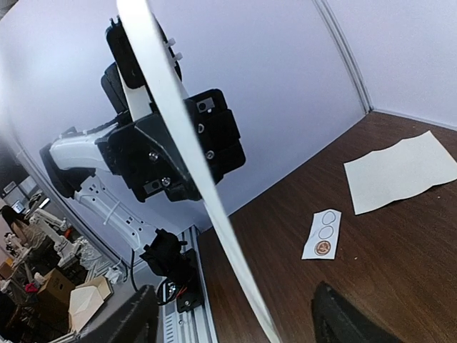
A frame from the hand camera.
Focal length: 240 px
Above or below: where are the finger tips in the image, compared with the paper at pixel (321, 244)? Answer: below
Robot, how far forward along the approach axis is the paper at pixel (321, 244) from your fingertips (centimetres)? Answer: 27
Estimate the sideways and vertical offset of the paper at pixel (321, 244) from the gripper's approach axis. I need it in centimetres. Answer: 17 right / 21 down
